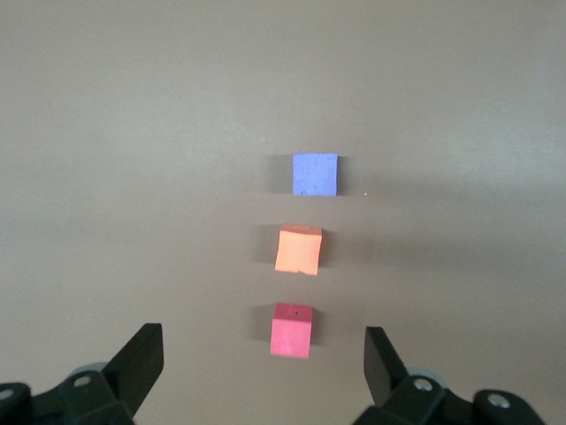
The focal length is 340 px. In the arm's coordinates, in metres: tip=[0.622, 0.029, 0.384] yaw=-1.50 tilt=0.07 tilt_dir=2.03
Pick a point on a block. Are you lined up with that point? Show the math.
Block: at (299, 241)
Going straight down, the gripper lands at: (295, 230)
Gap right in the image ~ 0.006 m
Gap up in the image ~ -0.014 m
Image right, in the arm's axes = (cos(yaw), sin(yaw)) = (cos(-1.50), sin(-1.50)) = (0.071, -0.997)
Image up, in the arm's axes = (-sin(yaw), cos(yaw)) = (0.997, 0.071)
Move = gap right * image right + gap up * image up = 0.006 * (0.071, -0.997) + (-0.014) * (0.997, 0.071) = (-0.014, -0.007) m
Goal = tip + move = (0.622, 0.029) + (-0.014, -0.007) = (0.608, 0.022) m
Distance to move = sqrt((-0.014)**2 + (-0.007)**2) = 0.016 m
Lined up (within 0.02 m)? 0.016 < 0.02, so yes
